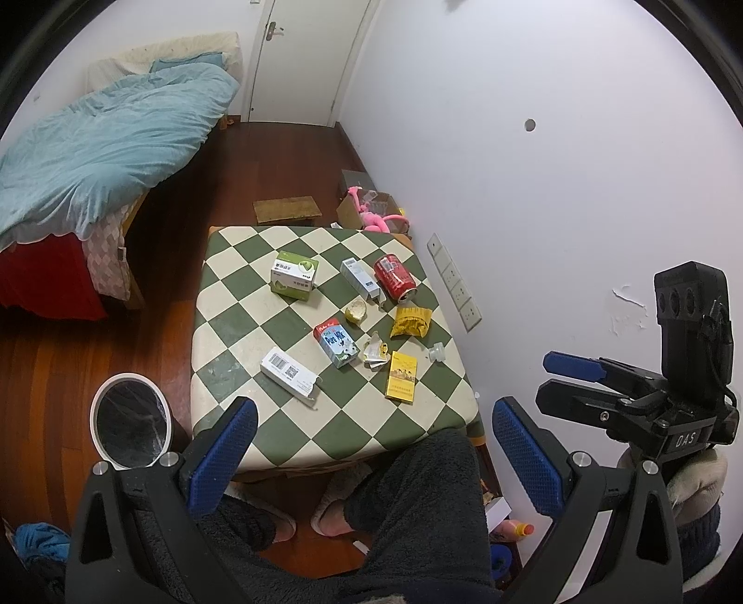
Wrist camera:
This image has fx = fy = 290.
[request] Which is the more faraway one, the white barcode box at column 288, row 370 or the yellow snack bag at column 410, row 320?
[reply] yellow snack bag
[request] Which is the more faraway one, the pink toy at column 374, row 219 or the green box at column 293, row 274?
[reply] pink toy
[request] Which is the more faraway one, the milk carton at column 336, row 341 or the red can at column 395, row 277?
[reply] red can
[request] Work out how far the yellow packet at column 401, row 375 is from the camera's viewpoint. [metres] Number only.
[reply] 0.561
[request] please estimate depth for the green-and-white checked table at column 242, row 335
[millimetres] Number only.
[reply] 512
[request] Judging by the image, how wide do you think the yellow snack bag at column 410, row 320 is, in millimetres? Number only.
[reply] 80
